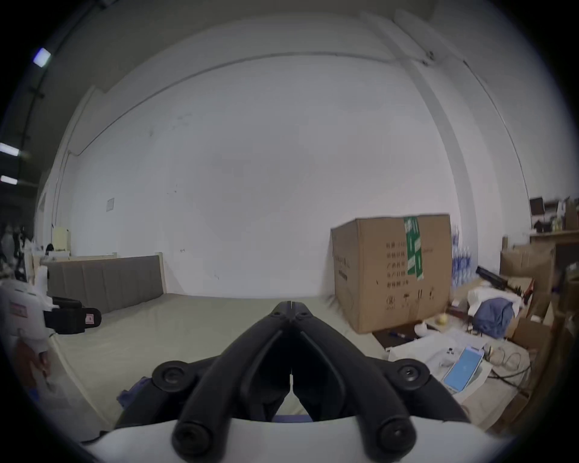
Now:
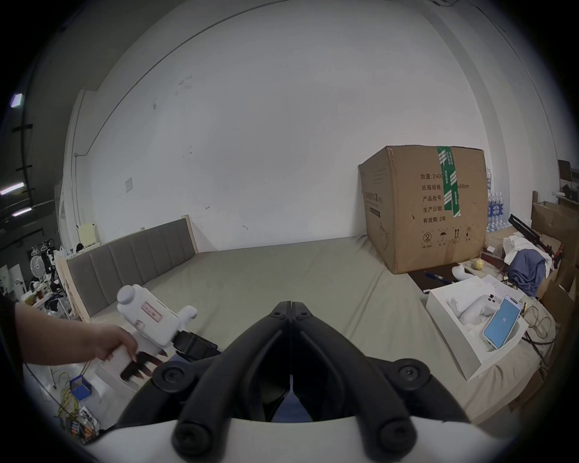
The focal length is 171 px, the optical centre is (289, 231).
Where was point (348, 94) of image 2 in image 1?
[329, 160]
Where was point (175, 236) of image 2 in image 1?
[146, 271]
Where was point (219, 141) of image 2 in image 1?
[204, 187]
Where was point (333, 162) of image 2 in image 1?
[308, 225]
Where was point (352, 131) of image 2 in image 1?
[329, 196]
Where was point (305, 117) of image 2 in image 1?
[287, 179]
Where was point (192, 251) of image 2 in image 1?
[160, 290]
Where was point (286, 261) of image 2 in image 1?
[254, 316]
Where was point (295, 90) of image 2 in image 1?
[282, 151]
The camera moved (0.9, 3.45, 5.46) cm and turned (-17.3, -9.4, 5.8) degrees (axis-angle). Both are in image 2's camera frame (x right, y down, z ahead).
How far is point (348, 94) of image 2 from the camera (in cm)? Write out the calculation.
Same point in image 1: (329, 160)
Lens distortion: too large to triangulate
Estimated depth ≈ 93.9 cm
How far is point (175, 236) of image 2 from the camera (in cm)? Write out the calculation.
Same point in image 1: (146, 271)
Lens distortion: too large to triangulate
Estimated depth ≈ 125.2 cm
